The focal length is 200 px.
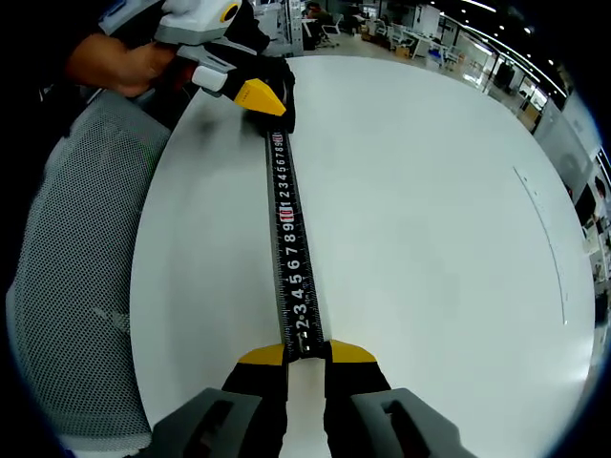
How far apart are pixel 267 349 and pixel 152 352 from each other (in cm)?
13.0

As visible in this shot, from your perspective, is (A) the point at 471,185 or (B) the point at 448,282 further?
(A) the point at 471,185

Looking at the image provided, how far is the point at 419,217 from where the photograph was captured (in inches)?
6.25

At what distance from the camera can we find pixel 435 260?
0.472ft

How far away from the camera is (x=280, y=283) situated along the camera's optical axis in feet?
0.404

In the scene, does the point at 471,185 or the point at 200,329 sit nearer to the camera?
the point at 200,329

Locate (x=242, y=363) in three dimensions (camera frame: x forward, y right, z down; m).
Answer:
(0.077, -0.030, 0.055)

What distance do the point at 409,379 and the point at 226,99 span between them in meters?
0.423

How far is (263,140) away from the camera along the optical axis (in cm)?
20.1

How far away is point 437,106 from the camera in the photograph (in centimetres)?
23.4

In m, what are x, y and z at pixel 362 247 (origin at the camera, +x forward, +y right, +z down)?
(0.150, 0.041, 0.004)

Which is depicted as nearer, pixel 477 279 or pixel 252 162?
pixel 477 279

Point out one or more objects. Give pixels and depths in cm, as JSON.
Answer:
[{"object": "blade", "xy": [289, 239], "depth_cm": 13.7}]

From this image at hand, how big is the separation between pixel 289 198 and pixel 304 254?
4.9 cm

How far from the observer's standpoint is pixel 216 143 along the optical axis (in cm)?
20.6

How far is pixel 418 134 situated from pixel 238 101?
213 millimetres

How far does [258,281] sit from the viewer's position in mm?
144

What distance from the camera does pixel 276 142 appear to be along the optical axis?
0.187 m
